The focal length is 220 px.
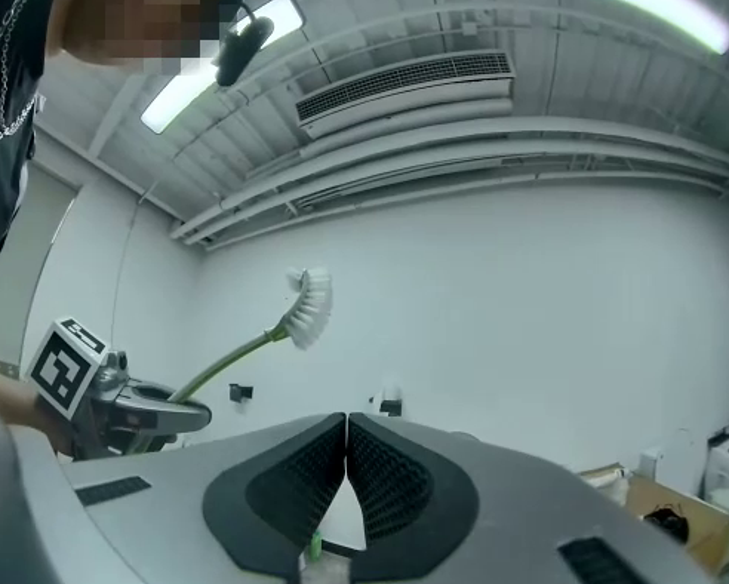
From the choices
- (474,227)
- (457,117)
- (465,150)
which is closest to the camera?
(457,117)

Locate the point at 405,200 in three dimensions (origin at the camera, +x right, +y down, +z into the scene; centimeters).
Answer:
(31.3, -69.5, 164.2)

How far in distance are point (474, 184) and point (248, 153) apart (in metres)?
1.75

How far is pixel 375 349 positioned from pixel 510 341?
76.0 centimetres

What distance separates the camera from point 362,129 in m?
1.20

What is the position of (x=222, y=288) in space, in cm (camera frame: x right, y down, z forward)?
(-138.3, -4.1, 197.4)

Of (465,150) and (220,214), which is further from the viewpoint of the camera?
(220,214)

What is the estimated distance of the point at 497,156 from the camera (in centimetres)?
129.2

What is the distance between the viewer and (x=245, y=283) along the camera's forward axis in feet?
6.17

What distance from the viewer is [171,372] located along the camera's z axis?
167.3cm

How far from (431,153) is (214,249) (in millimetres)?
2430

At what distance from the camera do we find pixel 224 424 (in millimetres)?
1418

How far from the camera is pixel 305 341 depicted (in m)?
0.24

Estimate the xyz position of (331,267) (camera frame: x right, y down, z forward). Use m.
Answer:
(-0.245, -0.181, 1.636)

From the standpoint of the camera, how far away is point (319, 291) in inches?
10.26

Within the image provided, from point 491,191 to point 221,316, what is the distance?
8.047ft

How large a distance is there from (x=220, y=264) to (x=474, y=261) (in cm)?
236.9

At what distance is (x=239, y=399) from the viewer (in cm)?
139.2

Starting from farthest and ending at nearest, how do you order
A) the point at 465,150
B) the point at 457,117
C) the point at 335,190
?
the point at 335,190 → the point at 465,150 → the point at 457,117

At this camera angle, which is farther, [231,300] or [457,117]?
[231,300]

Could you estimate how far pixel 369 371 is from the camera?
50.23 inches

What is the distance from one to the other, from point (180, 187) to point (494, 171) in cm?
276.3

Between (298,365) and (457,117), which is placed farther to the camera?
(298,365)
